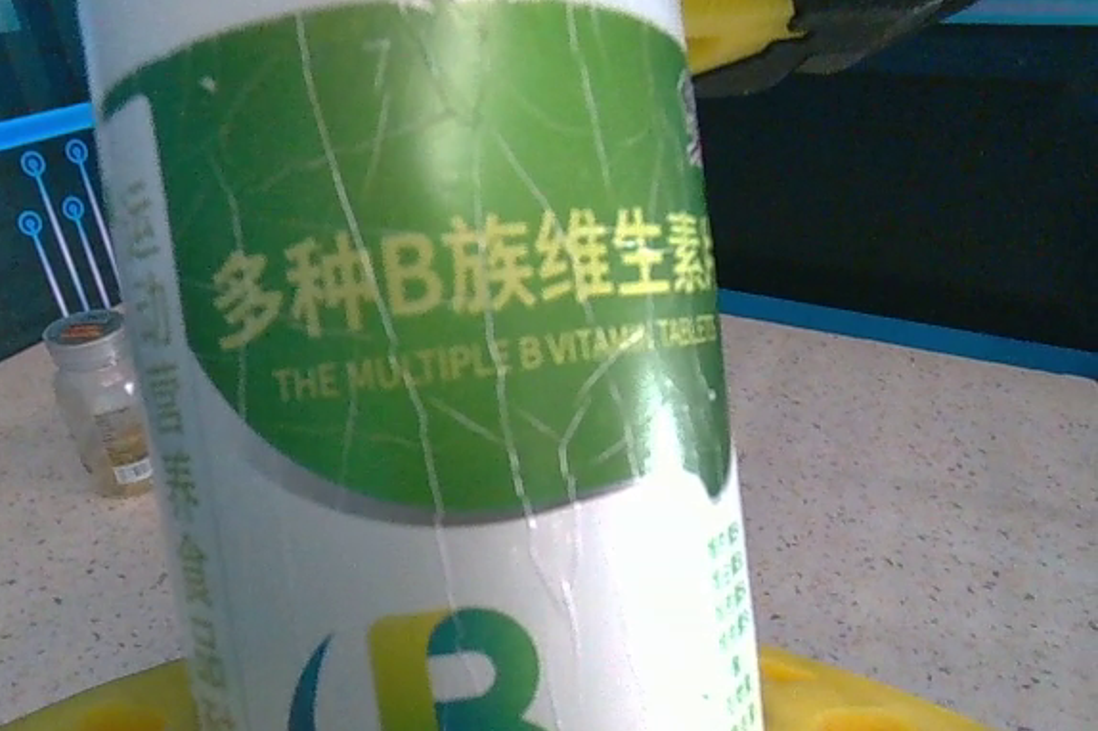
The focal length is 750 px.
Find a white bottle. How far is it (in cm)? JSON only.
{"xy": [448, 431], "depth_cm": 4.4}
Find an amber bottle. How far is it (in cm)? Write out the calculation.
Position in the image: (98, 400)
Endpoints: (80, 313), (119, 496)
Size in the image = √((119 - 80)² + (496 - 313)²) = 187 px
True size ≈ 10.0 cm
Depth = focal length × true size / size in the image = 750 × 10.0 / 187 = 40.1 cm
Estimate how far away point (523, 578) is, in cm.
4.5
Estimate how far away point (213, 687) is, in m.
0.050
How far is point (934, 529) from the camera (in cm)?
36.7
